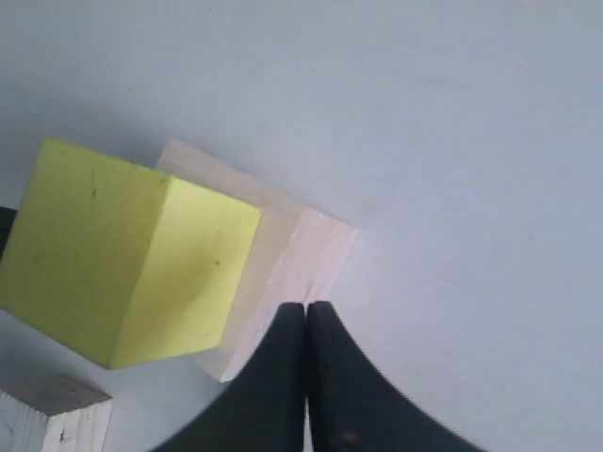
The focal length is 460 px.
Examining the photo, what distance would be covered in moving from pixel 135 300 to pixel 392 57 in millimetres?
198

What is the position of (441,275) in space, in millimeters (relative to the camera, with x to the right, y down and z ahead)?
(73, 34, 240)

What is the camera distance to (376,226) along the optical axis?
0.841 ft

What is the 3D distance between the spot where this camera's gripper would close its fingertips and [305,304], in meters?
0.115

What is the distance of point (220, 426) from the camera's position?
0.067 m

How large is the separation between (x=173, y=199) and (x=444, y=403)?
0.566ft

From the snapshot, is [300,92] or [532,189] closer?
[532,189]

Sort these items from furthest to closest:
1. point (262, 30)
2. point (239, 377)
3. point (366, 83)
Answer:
point (262, 30), point (366, 83), point (239, 377)

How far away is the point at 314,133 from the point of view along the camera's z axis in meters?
0.278

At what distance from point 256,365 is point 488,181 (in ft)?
0.616

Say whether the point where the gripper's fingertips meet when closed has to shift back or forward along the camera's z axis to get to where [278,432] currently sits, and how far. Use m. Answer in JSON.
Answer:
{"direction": "back", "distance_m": 0.055}

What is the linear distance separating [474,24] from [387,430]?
0.240 metres

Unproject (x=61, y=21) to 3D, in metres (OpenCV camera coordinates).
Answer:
(-0.194, -0.152, 0.381)

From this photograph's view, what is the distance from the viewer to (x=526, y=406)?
217mm

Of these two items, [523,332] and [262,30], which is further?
[262,30]

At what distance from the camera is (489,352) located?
22.6 centimetres

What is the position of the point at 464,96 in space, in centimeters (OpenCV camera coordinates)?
(8.7, -5.9, 24.7)

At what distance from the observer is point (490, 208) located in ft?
0.770

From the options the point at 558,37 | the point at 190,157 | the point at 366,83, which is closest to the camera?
the point at 190,157

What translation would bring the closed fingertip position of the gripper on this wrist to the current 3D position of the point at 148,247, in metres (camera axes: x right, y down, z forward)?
(-0.047, -0.022, 0.020)

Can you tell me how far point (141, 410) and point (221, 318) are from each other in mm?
159

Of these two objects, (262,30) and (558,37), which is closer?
(558,37)

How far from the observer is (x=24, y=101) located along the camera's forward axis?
0.388 m

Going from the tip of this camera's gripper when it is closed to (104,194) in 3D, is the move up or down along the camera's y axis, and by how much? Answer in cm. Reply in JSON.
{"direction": "up", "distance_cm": 3.8}

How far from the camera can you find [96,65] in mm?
358

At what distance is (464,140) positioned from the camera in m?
0.244

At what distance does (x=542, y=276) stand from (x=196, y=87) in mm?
238
